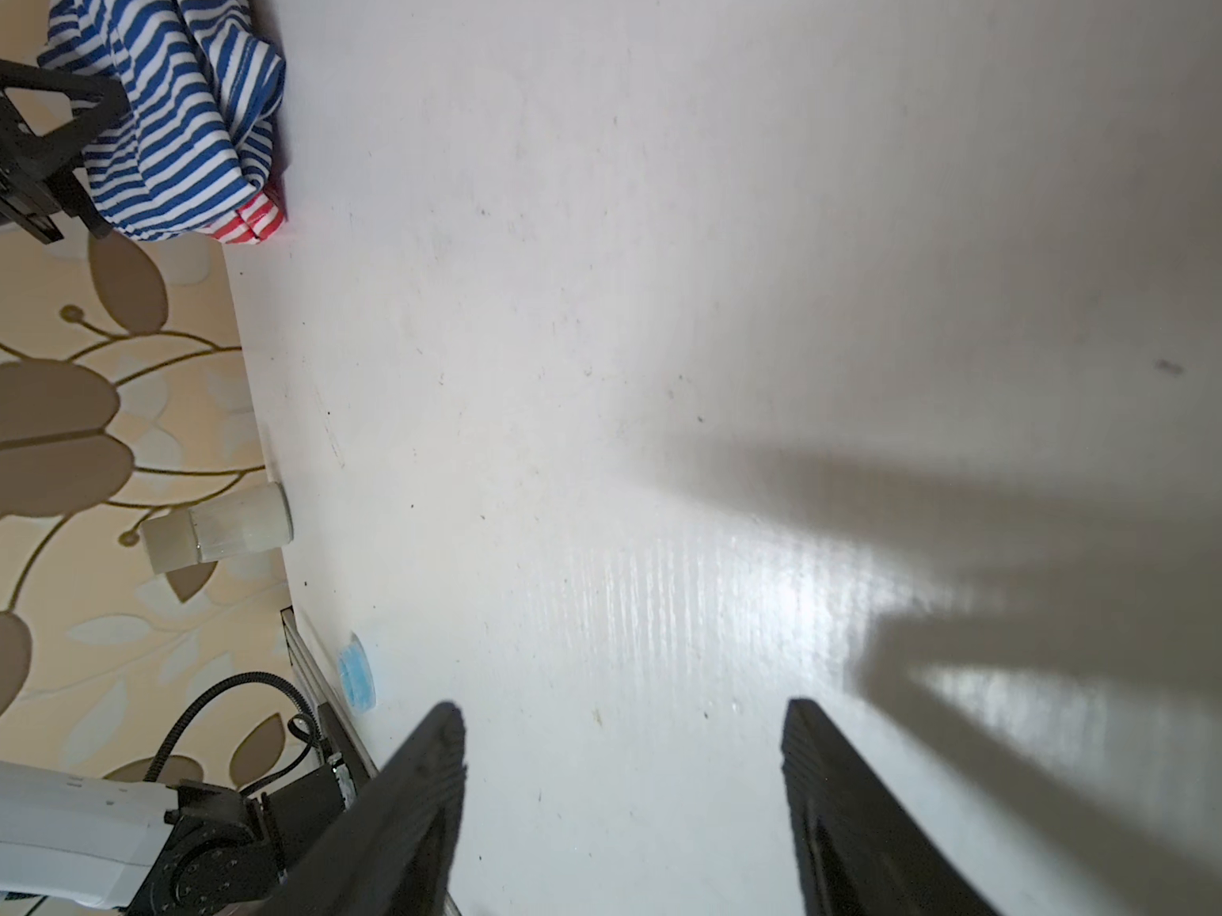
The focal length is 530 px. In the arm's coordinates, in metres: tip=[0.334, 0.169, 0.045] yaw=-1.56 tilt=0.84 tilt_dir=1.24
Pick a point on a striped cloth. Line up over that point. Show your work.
Striped cloth: pixel (153, 27)
Going straight down, the gripper lands at: (729, 643)
Offset right in the image: about -0.373 m
Offset up in the image: about 0.215 m
Image right, in the arm's axes = (cos(yaw), sin(yaw)) = (cos(-1.56), sin(-1.56)) = (0.011, -1.000)
Image up, in the arm's axes = (-sin(yaw), cos(yaw)) = (1.000, 0.011)
Move = offset right * image right + offset up * image up = -0.373 * (0.011, -1.000) + 0.215 * (1.000, 0.011) = (0.211, 0.375) m
Goal = tip + move = (0.334, 0.169) + (0.211, 0.375) = (0.545, 0.544) m
Length of the move = sqrt(0.211^2 + 0.375^2) = 0.430 m
Lined up before the move (within 0.02 m)? 0.430 >= 0.02, so no
